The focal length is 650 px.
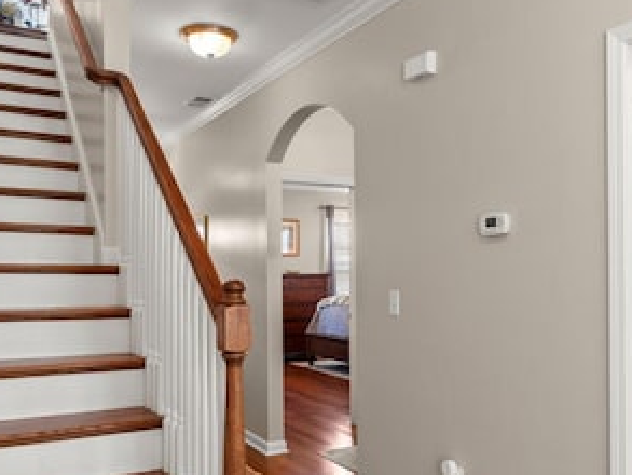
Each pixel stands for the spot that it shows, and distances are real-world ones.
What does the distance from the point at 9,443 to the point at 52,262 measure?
1.15m

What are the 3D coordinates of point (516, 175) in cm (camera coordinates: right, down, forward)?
(80, -24, 254)

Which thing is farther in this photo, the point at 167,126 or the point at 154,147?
the point at 167,126

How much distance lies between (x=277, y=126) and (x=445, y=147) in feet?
5.96

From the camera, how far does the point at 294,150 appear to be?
6641 millimetres

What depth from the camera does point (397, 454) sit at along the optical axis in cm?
319

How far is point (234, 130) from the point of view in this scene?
5.23 m

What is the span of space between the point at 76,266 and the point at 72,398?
69cm

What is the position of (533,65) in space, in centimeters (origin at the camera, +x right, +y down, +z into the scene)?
(83, -64, 249)

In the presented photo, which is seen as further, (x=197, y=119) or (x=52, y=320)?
(x=197, y=119)

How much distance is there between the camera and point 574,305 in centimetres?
226

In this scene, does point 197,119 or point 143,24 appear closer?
point 143,24

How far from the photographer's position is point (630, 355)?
6.78 feet

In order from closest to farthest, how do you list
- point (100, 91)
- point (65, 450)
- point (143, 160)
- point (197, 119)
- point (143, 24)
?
point (65, 450)
point (143, 160)
point (100, 91)
point (143, 24)
point (197, 119)

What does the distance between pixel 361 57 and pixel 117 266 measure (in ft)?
5.60

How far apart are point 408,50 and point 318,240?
731 cm

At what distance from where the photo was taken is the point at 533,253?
8.02 feet

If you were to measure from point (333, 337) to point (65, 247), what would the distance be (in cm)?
546

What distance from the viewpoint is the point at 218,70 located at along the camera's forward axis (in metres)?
4.69

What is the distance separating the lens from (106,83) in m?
2.93

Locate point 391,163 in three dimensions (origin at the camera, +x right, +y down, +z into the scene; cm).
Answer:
(39, -37, 333)

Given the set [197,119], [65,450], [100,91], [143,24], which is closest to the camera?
[65,450]

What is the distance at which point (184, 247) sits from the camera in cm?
201
